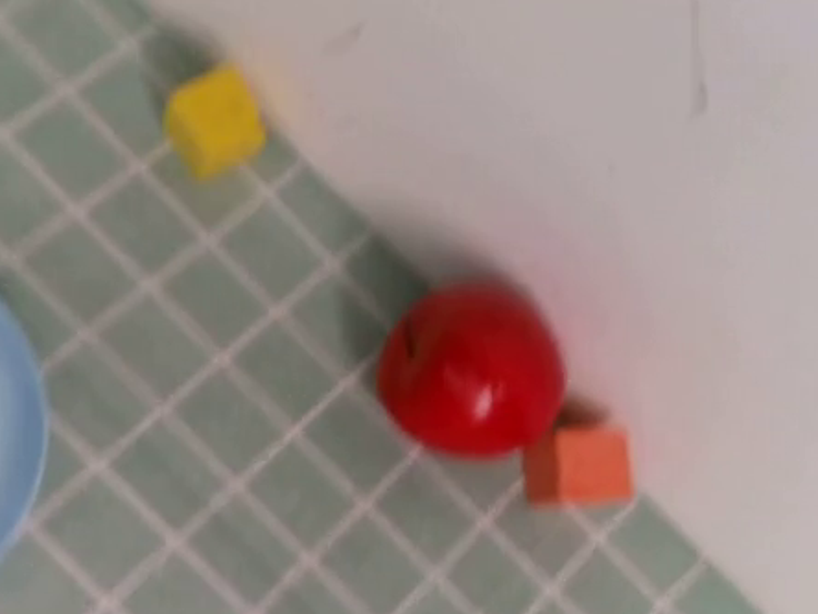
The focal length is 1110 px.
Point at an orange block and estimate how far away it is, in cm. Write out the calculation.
Position in the image: (577, 467)
Edge pixels: (524, 464), (629, 464)
Size in the image = 629 - 524 = 105 px
True size: about 4.8 cm
Distance = focal length * true size / size in the image = 1110 * 4.8 / 105 = 50.7 cm
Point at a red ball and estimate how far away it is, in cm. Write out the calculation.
Position in the image: (472, 380)
Edge pixels: (390, 413), (550, 333)
Size in the image = sqrt((550 - 390)^2 + (413 - 333)^2) = 179 px
True size: about 7.9 cm
Distance = focal length * true size / size in the image = 1110 * 7.9 / 179 = 49.0 cm
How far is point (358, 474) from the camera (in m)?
0.53
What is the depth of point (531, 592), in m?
0.54
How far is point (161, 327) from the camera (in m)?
0.51
